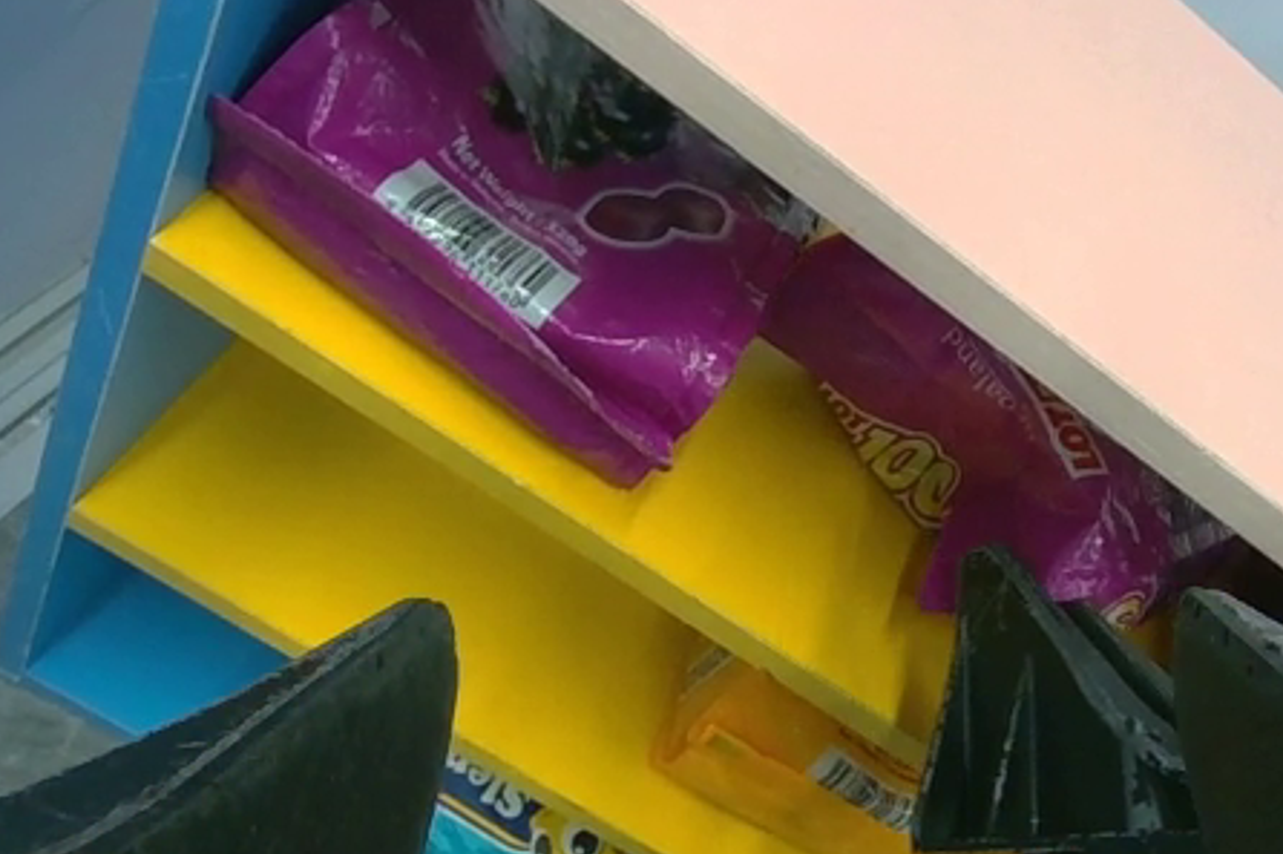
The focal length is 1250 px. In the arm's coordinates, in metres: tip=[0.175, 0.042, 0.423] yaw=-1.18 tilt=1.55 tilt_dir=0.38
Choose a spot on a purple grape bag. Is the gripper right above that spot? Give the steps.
Purple grape bag: at (579, 271)
Spot straight below the gripper: (741, 679)
Offset right in the image ≈ -0.005 m
Offset up in the image ≈ 0.145 m
Image right, in the arm's axes = (cos(yaw), sin(yaw)) = (cos(-1.18), sin(-1.18)) = (0.381, -0.925)
Image up, in the arm's axes = (-sin(yaw), cos(yaw)) = (0.925, 0.381)
Move = offset right × image right + offset up × image up = -0.005 × (0.381, -0.925) + 0.145 × (0.925, 0.381) = (0.132, 0.060) m
Goal = tip + move = (0.175, 0.042) + (0.132, 0.060) = (0.307, 0.102) m
Distance to move = √(0.132² + 0.060²) = 0.145 m
Lined up (within 0.02 m)? 0.145 ≥ 0.02, so no
